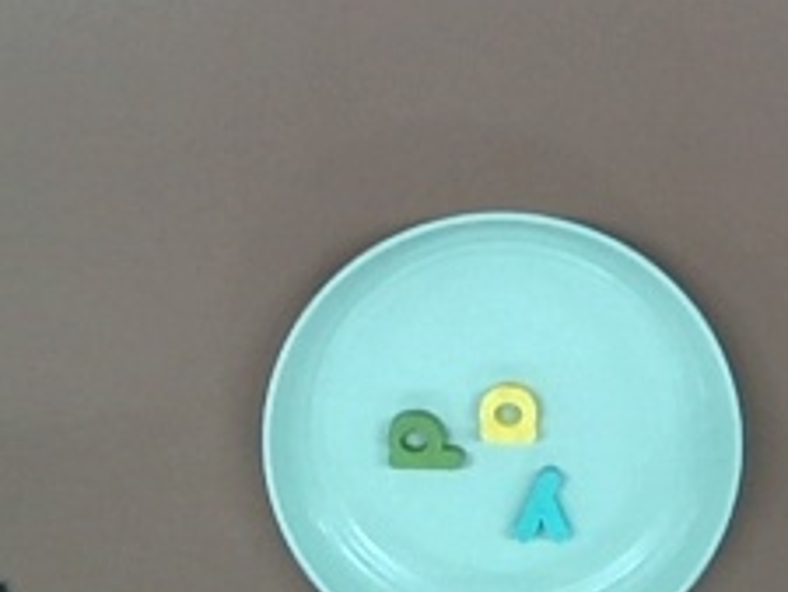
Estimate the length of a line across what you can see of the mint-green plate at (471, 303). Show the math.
Actual span ≈ 19.9 cm
Opposite edges: (264, 443), (740, 443)
Span in pixels = 740 - 264 = 476 px
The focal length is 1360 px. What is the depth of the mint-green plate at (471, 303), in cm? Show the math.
Distance from the camera = focal length · actual span / span in pixels = 1360 · 19.9 / 476 = 56.9 cm
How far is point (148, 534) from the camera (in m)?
0.597
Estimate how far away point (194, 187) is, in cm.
57.7
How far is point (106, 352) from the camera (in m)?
0.587
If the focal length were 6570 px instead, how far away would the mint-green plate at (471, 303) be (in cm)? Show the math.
Distance from the camera = focal length · actual span / span in pixels = 6570 · 19.9 / 476 = 274.7 cm
